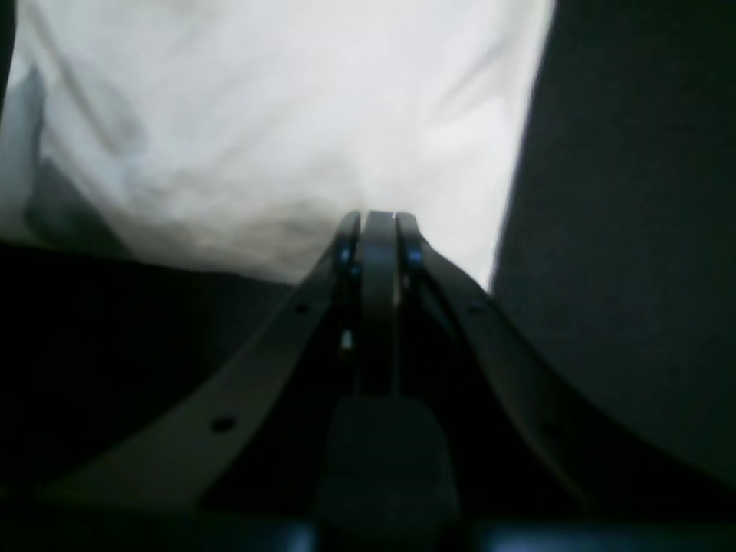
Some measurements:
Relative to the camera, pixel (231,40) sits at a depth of 178 mm.
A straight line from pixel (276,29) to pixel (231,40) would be 20 mm long.
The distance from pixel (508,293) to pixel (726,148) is 107 mm.
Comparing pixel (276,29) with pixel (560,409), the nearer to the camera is pixel (560,409).
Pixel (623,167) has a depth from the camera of 172 mm.
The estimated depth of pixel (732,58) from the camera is 160 mm.
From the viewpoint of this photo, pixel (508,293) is 185 mm away.
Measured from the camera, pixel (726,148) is 166 mm away.
